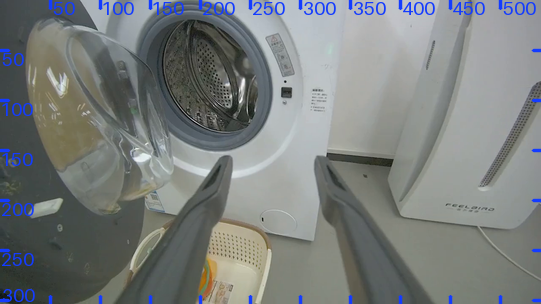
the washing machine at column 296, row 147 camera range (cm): 48.0
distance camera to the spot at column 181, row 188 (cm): 64.9
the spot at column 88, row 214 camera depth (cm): 22.5
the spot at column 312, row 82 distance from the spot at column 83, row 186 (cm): 37.7
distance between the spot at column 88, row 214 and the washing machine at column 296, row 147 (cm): 37.5
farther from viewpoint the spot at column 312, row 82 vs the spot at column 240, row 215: spot at column 240, row 215
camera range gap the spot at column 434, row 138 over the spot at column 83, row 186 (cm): 36.3
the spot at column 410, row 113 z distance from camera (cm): 69.1
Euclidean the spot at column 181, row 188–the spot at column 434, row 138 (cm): 76.8
